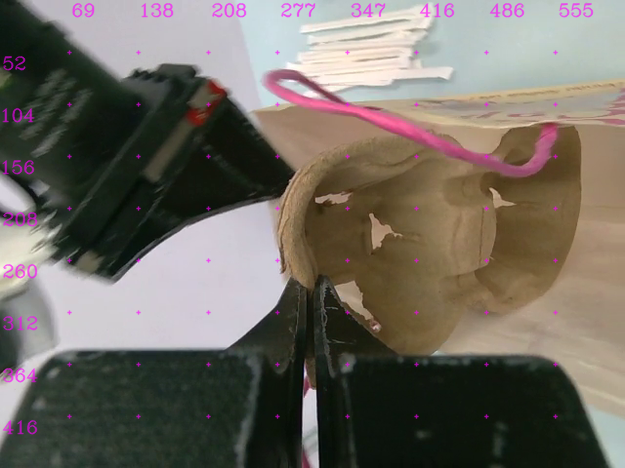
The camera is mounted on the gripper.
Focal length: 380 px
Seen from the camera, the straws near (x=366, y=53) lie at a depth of 51 cm.
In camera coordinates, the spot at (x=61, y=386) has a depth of 3 cm.
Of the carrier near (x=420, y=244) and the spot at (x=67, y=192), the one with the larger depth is the carrier near (x=420, y=244).
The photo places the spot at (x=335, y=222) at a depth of 18 cm.
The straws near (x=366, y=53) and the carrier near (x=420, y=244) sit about 41 cm from each other.
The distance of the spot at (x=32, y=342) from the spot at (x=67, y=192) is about 7 cm.
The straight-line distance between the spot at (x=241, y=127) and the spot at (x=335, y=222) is 7 cm.
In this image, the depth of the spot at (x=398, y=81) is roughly 50 cm.
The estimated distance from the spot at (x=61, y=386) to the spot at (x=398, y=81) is 53 cm.
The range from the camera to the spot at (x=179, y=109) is 16 cm.
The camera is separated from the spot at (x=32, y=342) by 17 cm.
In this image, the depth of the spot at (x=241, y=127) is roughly 19 cm.
